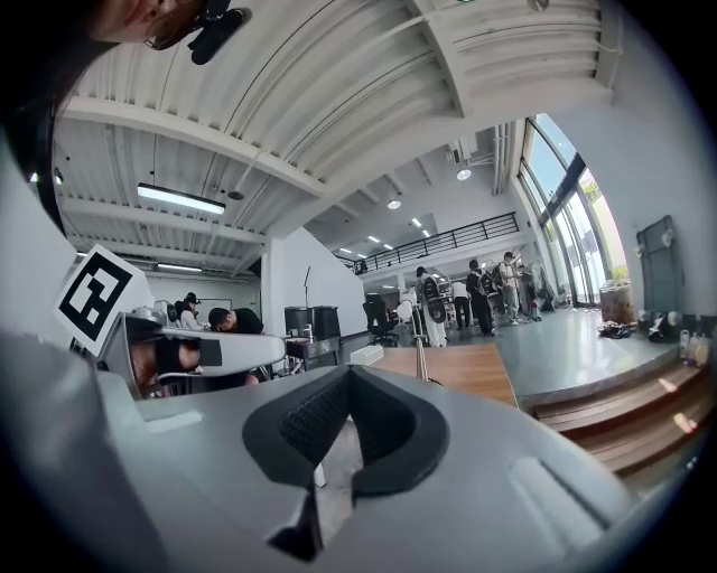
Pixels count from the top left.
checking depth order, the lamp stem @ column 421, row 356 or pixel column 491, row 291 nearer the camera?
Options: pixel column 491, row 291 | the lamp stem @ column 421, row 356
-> the lamp stem @ column 421, row 356
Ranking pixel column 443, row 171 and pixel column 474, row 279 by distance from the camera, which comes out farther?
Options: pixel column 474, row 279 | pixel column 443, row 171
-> pixel column 443, row 171
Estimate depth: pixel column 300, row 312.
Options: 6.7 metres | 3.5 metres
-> 3.5 metres
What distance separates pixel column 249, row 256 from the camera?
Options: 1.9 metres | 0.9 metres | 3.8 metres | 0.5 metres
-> 3.8 metres
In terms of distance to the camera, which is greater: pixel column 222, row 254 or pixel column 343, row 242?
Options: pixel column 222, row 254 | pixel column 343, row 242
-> pixel column 343, row 242
